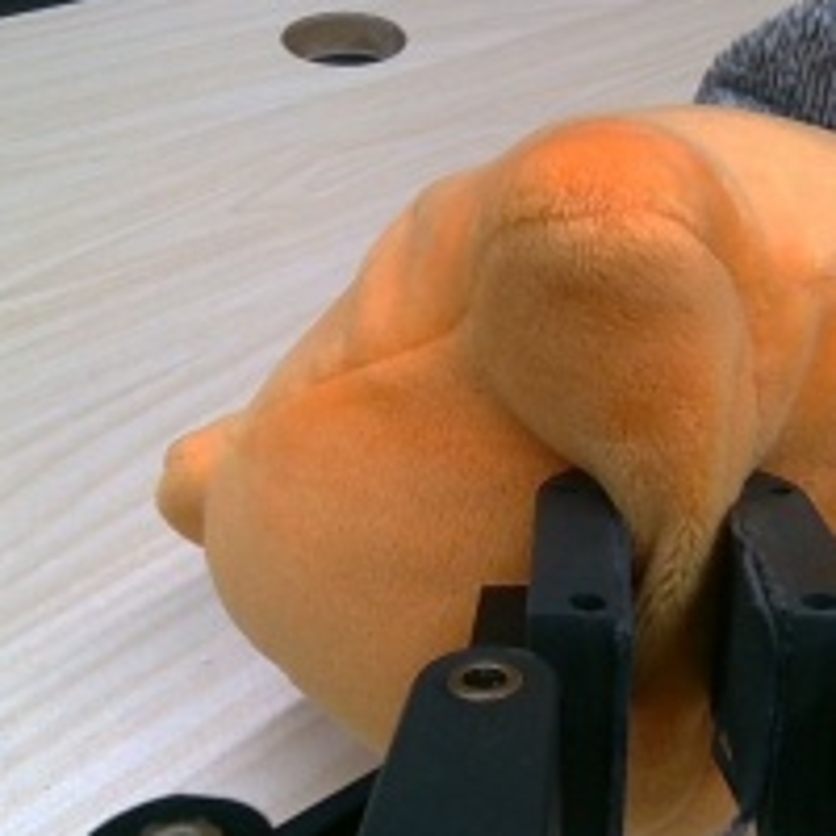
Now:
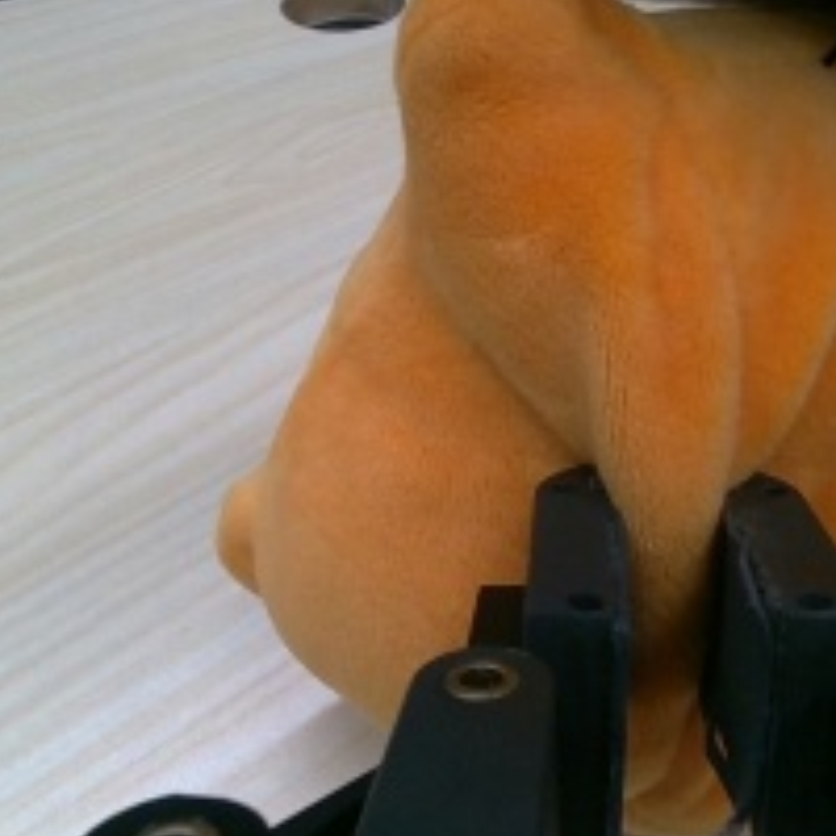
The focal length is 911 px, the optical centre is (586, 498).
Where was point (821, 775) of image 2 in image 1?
on the gripper
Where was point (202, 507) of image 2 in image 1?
hidden
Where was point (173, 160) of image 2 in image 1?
[179, 186]
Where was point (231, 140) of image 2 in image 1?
[238, 167]
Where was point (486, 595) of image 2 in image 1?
on the gripper
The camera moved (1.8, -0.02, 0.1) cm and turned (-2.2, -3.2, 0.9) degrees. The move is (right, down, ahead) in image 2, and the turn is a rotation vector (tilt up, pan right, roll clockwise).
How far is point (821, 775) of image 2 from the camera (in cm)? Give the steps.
In image 1: it moves with the camera, so can't triangulate
Estimated depth ≈ 7.9 cm
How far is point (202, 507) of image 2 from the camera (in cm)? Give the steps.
In image 1: hidden, so can't triangulate
Estimated depth ≈ 21.1 cm
